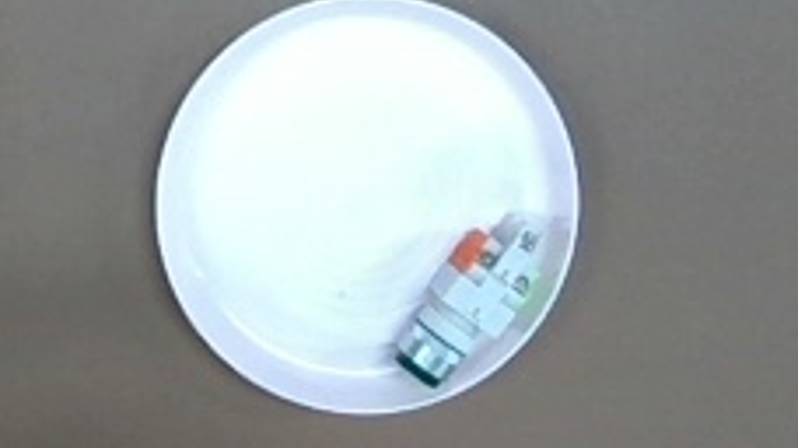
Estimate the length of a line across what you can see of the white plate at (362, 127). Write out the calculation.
Physical span ≈ 18.4 cm
Opposite edges: (159, 203), (575, 203)
Apparent span = 575 − 159 = 416 px
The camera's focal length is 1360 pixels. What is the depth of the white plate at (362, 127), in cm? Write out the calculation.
Distance = focal length × physical span ÷ apparent span = 1360 × 18.4 ÷ 416 = 60.2 cm
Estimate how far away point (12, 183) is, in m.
0.610
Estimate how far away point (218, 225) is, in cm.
60.5
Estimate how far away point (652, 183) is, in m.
0.607
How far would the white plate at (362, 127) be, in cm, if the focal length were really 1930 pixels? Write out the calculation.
Distance = focal length × physical span ÷ apparent span = 1930 × 18.4 ÷ 416 = 85.4 cm
